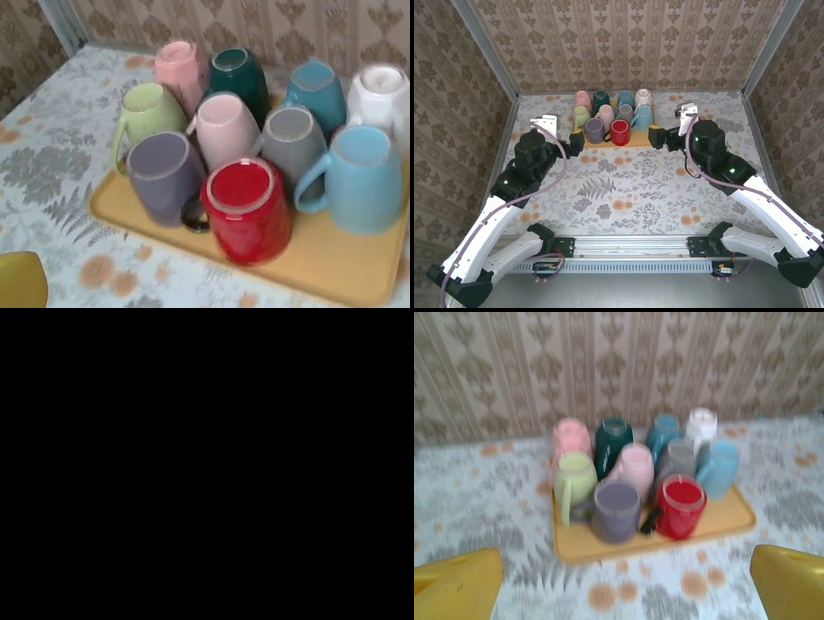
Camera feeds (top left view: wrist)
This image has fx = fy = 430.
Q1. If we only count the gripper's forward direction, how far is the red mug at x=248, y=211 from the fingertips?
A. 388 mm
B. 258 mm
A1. B

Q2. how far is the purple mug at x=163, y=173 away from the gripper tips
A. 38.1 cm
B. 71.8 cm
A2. A

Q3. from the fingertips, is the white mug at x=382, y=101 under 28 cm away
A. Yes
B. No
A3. B

